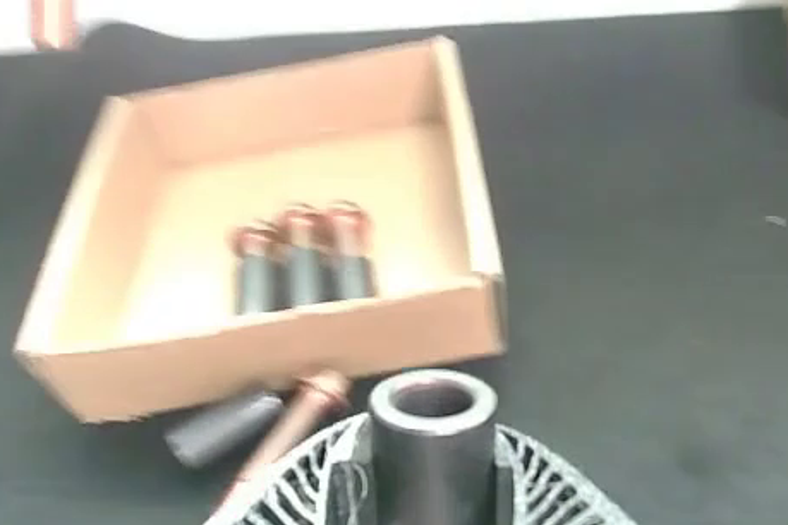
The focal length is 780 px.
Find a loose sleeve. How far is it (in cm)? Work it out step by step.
Location: (225, 426)
Edge pixels: (171, 449), (284, 408)
Span in pixels = sqrt((284 - 171)^2 + (449 - 408)^2) = 120 px
True span: about 3.8 cm
Distance from the camera = focal length * true span / span in pixels = 780 * 3.8 / 120 = 24.7 cm
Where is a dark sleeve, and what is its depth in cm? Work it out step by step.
Location: (431, 506)
Edge pixels: (375, 497), (497, 497)
Span in pixels = 497 - 375 = 122 px
True span: about 1.9 cm
Distance from the camera = focal length * true span / span in pixels = 780 * 1.9 / 122 = 12.1 cm
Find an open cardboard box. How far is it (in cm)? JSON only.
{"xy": [287, 345], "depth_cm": 25.5}
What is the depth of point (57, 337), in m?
0.259
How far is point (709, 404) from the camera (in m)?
0.251
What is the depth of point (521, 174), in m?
0.347
